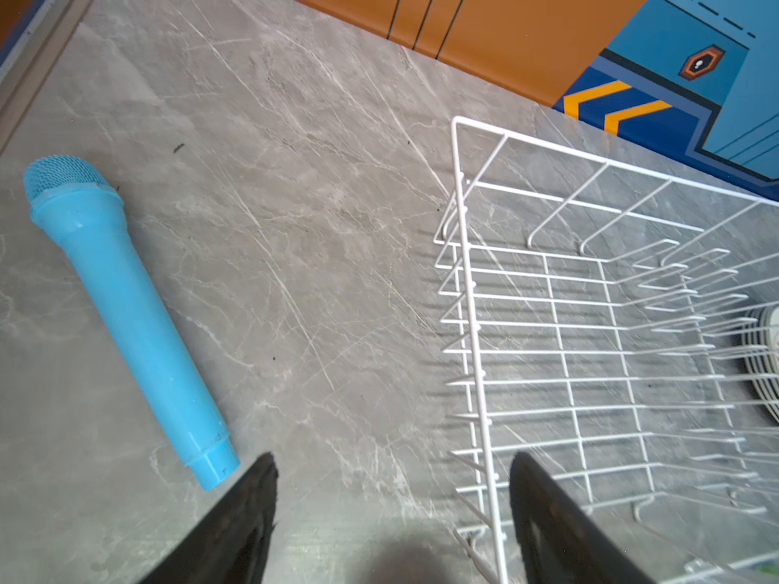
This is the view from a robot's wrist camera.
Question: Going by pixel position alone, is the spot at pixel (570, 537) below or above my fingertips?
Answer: below

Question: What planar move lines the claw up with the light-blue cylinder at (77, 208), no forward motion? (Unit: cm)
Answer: left: 20.3 and up: 3.5

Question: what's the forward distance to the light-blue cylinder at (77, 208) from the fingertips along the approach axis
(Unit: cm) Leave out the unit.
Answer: 15.2

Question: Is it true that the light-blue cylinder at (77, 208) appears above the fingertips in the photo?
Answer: yes

